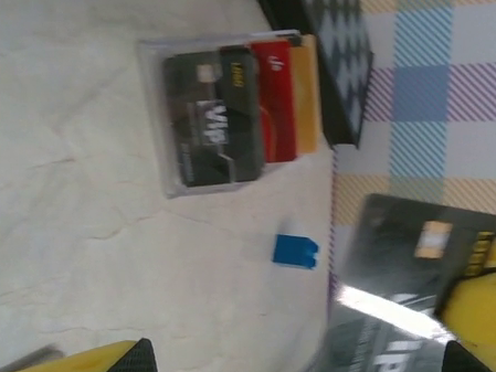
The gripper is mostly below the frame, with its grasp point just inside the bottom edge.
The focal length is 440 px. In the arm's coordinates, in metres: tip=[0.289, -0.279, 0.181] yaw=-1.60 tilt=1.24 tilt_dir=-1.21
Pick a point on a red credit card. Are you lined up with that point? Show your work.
Red credit card: pixel (271, 52)
Where the gripper would land if lowered vertically: left of the picture
Offset right in the picture ≈ 0.211 m
Offset up in the picture ≈ 0.123 m
Picture right, in the arm's axes = (cos(yaw), sin(yaw)) = (cos(-1.60), sin(-1.60)) = (-0.029, -1.000)
Picture up, in the arm's axes = (-sin(yaw), cos(yaw)) = (1.000, -0.029)
Move = offset right × picture right + offset up × picture up = 0.211 × (-0.029, -1.000) + 0.123 × (1.000, -0.029) = (0.117, -0.215) m
Target = tip + move = (0.289, -0.279) + (0.117, -0.215) = (0.406, -0.494) m
Length of the move = √(0.117² + (-0.215)²) = 0.245 m
Lined up (within 0.02 m)? 0.245 ≥ 0.02, so no
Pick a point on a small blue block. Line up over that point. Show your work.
Small blue block: pixel (295, 251)
Where the gripper would land if lowered vertically: left of the picture
Offset right in the picture ≈ 0.356 m
Offset up in the picture ≈ -0.054 m
Picture right, in the arm's axes = (cos(yaw), sin(yaw)) = (cos(-1.60), sin(-1.60)) = (-0.029, -1.000)
Picture up, in the arm's axes = (-sin(yaw), cos(yaw)) = (1.000, -0.029)
Move = offset right × picture right + offset up × picture up = 0.356 × (-0.029, -1.000) + (-0.054) × (1.000, -0.029) = (-0.064, -0.354) m
Target = tip + move = (0.289, -0.279) + (-0.064, -0.354) = (0.225, -0.633) m
Length of the move = √((-0.064)² + (-0.354)²) = 0.360 m
Lined up already (within 0.02 m)? 0.360 ≥ 0.02, so no
